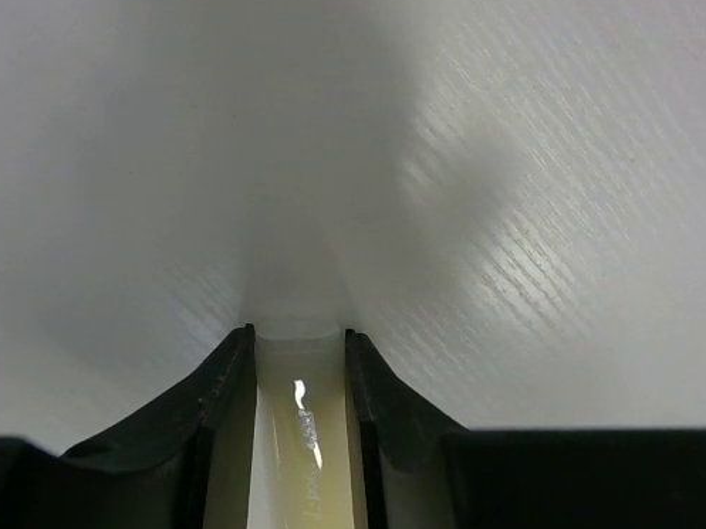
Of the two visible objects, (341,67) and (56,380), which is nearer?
(341,67)

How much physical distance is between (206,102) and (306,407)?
0.265 feet

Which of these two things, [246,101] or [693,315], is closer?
[246,101]

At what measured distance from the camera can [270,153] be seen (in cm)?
13.0

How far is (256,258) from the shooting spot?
5.48 inches

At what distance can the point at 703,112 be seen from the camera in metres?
0.13

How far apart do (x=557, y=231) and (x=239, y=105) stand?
0.08 metres

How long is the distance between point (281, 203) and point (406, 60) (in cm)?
4.3

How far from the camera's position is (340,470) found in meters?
0.15

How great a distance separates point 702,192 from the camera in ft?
0.45

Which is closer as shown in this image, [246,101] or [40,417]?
[246,101]

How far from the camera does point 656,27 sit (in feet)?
0.40

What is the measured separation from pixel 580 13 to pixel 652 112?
0.03 m

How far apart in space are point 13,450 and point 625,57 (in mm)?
134

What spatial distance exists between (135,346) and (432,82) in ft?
0.33

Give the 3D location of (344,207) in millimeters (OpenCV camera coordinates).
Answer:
(-2, -14, 135)

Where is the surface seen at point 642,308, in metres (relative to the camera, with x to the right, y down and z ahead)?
(0.076, 0.012, 0.148)

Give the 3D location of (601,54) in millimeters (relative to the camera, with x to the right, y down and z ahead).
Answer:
(54, -46, 124)

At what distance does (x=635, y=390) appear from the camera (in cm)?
15.8

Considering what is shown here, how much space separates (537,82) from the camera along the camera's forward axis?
0.13 meters

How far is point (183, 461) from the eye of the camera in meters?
0.07
